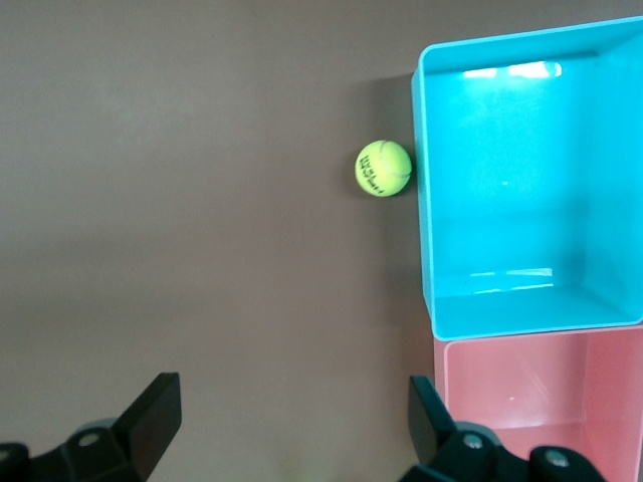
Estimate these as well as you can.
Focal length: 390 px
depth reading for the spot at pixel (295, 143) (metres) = 0.499
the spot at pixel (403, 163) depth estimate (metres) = 0.450
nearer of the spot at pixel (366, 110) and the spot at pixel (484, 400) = spot at pixel (366, 110)
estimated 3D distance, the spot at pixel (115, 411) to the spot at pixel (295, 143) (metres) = 0.510
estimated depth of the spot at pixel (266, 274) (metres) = 0.546
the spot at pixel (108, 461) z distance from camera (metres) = 0.097
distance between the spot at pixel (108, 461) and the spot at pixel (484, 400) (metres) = 0.603
